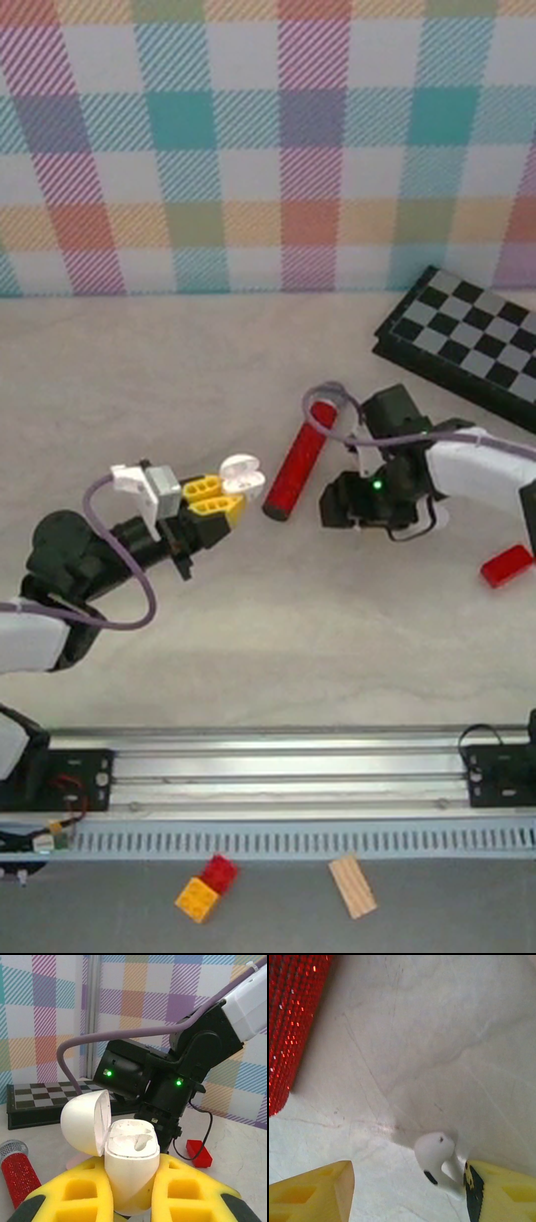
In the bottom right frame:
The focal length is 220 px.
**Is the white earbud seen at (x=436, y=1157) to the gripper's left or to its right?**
Right

